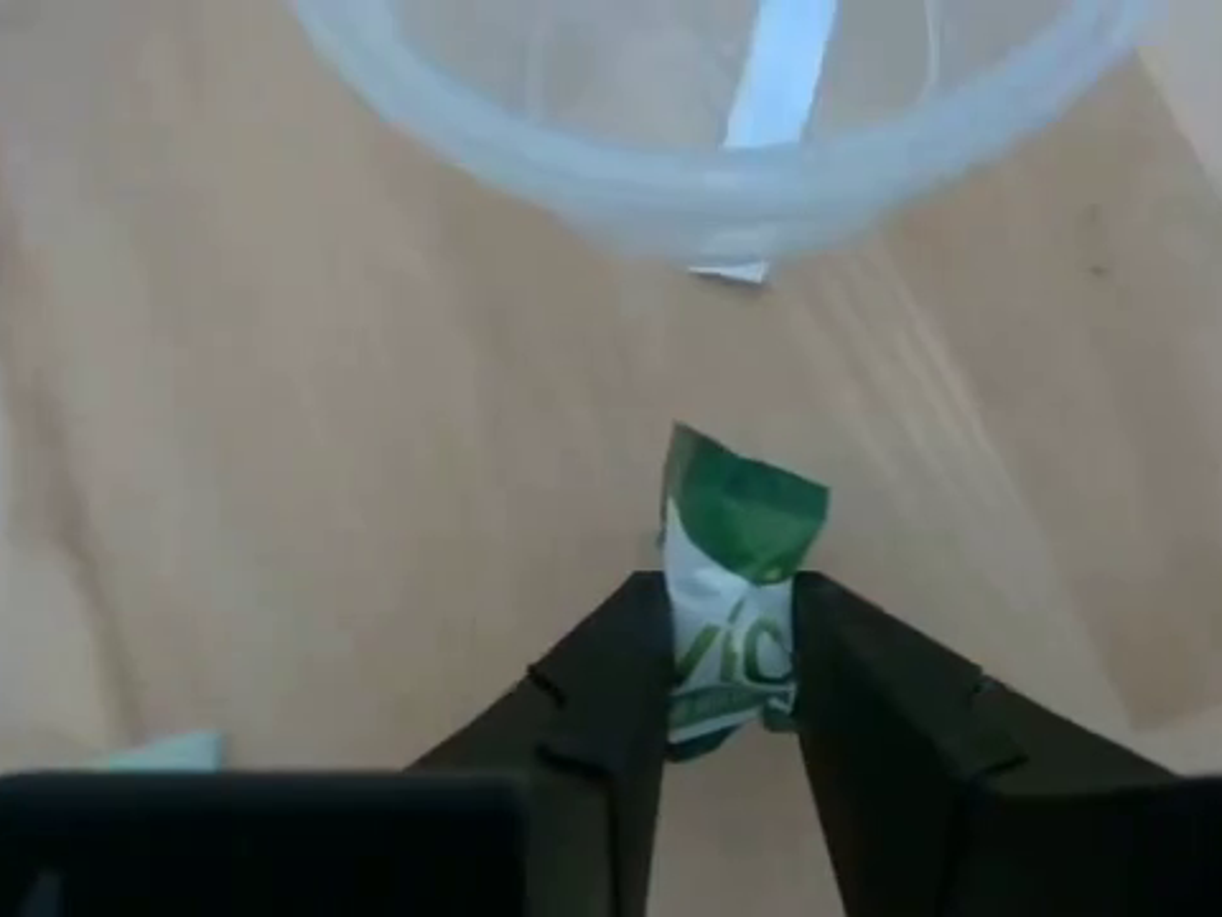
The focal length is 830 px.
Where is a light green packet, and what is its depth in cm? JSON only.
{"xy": [744, 510], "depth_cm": 10.9}
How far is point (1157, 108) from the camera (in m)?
0.131
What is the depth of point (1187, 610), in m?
0.119
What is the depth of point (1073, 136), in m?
0.132
